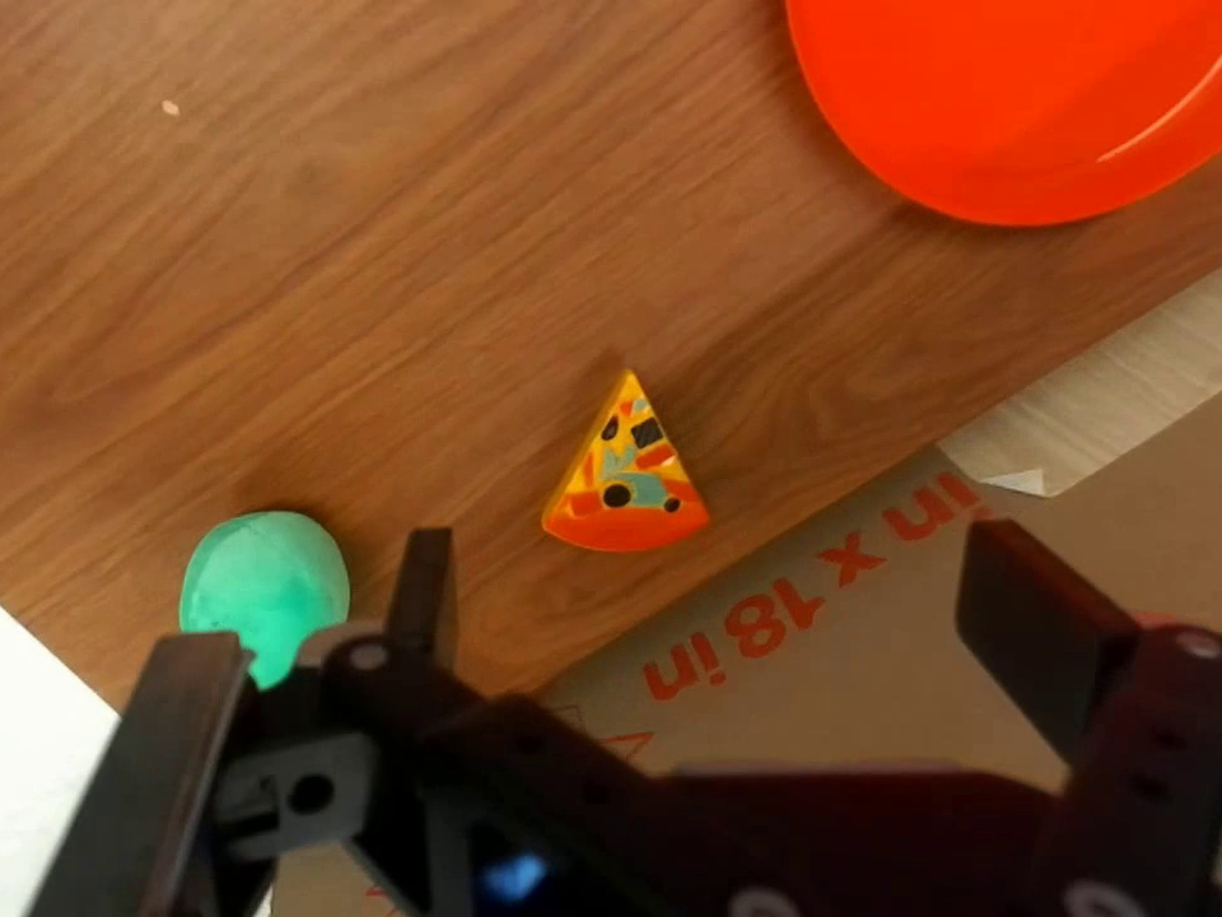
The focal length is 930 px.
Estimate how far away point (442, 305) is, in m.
0.337
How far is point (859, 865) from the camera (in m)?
0.084
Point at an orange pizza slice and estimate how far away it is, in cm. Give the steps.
Pixel: (626, 504)
Edges: (582, 448), (707, 520)
Span in pixels = sqrt((707 - 582)**2 + (520 - 448)**2) = 144 px
Real span ~ 5.6 cm
Depth = focal length * real span / span in pixels = 930 * 5.6 / 144 = 36.2 cm
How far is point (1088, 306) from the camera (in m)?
0.348
